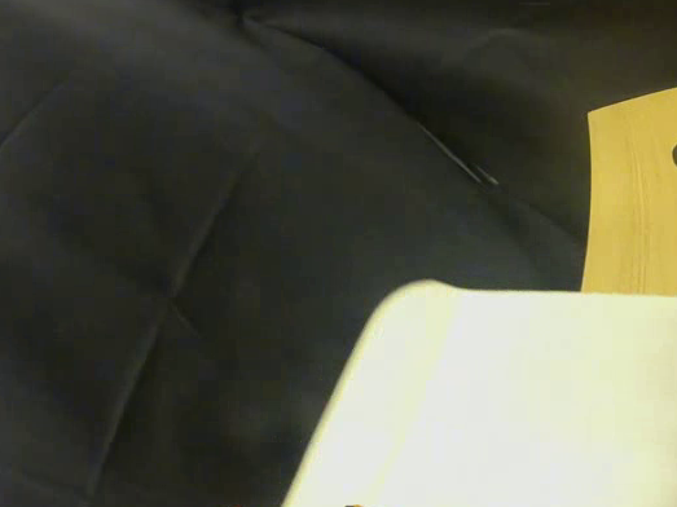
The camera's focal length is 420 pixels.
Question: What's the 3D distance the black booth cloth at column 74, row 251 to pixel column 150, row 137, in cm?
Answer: About 23 cm.

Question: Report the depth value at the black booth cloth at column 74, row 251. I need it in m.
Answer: About 0.49 m.

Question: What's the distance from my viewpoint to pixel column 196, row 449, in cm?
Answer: About 50 cm.

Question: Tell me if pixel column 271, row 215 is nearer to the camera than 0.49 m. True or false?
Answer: False.

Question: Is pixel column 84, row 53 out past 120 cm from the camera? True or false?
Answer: False.

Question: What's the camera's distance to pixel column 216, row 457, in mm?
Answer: About 509 mm.

